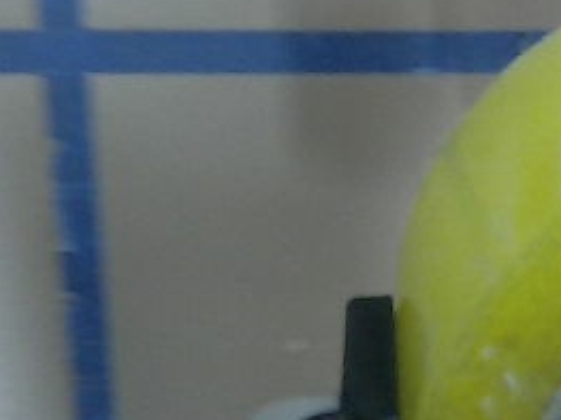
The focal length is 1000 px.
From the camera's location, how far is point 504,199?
0.384 ft

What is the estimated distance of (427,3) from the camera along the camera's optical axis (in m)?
0.214

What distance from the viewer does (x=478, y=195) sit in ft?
0.411

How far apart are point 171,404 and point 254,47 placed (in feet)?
0.300

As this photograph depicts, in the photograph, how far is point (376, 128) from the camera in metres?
0.225

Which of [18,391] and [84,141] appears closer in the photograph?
[84,141]

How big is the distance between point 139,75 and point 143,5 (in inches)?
0.61

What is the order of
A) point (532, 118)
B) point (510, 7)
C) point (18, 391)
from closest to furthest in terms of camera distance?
point (532, 118)
point (510, 7)
point (18, 391)

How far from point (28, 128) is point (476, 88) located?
10.0 centimetres

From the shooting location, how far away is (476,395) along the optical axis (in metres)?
0.111

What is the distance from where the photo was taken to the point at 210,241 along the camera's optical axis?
0.235 m

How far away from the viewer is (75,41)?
0.217 metres

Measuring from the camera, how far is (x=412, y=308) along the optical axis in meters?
0.134

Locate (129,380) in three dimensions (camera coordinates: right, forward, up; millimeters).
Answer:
(-36, 249, -40)

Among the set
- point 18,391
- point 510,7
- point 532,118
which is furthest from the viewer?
point 18,391

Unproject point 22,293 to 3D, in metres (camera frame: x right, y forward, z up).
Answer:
(-0.059, 0.240, -0.019)

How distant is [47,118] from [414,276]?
0.373ft

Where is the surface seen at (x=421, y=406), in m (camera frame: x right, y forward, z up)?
(0.016, 0.115, -0.022)

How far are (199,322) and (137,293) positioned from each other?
0.016 meters

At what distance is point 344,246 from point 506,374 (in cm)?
12.8

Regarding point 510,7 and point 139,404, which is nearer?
point 510,7

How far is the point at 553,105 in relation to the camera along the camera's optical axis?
0.124 m
